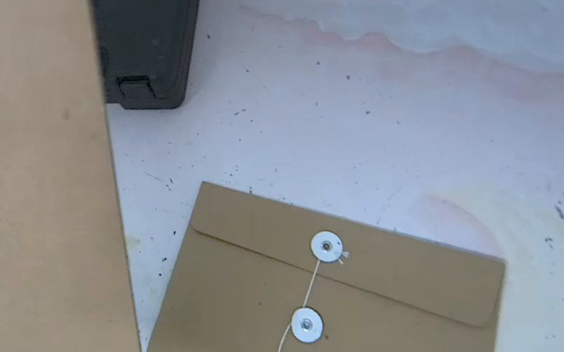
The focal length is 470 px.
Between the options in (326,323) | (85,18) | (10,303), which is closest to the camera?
(85,18)

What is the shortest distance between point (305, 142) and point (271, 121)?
37mm

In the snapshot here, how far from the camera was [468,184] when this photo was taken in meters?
0.44

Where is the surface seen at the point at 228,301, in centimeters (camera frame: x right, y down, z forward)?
(-4.8, 10.0, 41.5)

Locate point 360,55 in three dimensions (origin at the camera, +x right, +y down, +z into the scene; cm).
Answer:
(6.8, -10.9, 49.1)

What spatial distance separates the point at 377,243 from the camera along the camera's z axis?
0.43m

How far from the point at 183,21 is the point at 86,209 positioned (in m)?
0.38

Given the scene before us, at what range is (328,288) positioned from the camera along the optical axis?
0.41 meters

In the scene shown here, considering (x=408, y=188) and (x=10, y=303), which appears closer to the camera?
(x=10, y=303)

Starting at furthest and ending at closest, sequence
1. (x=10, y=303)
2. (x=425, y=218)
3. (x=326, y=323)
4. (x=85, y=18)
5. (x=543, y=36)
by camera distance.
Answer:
(x=543, y=36)
(x=425, y=218)
(x=326, y=323)
(x=10, y=303)
(x=85, y=18)

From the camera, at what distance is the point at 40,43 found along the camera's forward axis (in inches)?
3.76

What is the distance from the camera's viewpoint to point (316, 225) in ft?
1.43

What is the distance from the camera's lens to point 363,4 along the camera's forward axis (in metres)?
0.51

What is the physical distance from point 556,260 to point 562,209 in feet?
0.12

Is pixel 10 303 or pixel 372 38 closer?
pixel 10 303

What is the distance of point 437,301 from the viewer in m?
0.41

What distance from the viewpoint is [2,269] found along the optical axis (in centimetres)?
12.8

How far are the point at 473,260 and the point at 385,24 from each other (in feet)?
0.71

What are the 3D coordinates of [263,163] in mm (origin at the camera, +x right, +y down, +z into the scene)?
(-21, -12, 460)

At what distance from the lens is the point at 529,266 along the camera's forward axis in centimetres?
41.9

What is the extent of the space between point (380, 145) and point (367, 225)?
7.0 cm

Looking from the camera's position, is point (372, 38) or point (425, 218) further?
point (372, 38)

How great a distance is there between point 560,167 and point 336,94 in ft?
0.56
